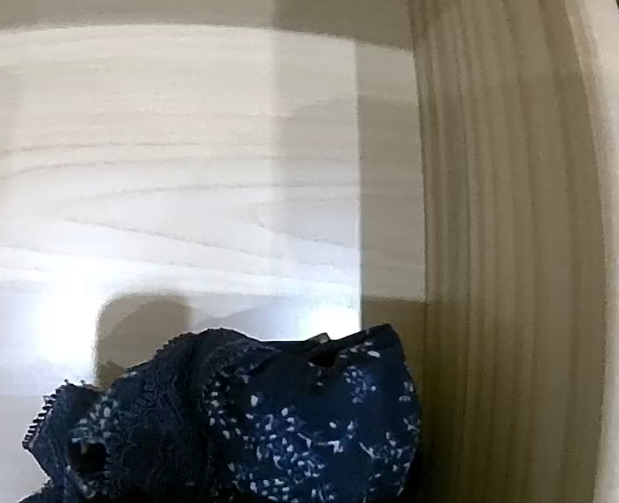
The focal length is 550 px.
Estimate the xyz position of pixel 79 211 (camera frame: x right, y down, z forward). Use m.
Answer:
(-0.062, -0.013, 0.141)

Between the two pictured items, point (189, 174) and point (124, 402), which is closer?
point (124, 402)

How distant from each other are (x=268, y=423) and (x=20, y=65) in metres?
0.130

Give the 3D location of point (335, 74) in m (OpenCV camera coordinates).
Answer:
(0.009, -0.056, 0.165)

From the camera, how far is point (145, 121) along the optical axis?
0.489 ft

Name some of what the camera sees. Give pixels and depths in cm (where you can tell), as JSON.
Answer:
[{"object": "drawer", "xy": [505, 228]}, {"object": "dark blue underwear", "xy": [239, 458], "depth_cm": 9.2}]

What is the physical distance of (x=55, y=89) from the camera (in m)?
0.145

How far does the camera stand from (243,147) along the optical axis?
154 millimetres

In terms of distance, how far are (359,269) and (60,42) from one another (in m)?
0.114

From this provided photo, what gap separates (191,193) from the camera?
0.149m

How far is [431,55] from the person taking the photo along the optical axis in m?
0.162

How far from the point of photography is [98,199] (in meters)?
0.143

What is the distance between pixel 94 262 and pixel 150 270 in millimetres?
16

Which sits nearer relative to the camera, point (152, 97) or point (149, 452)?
point (149, 452)

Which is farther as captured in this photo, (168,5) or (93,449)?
(168,5)

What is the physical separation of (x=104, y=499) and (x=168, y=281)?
0.066 m

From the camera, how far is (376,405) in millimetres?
106

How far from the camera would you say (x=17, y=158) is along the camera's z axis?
0.139 meters
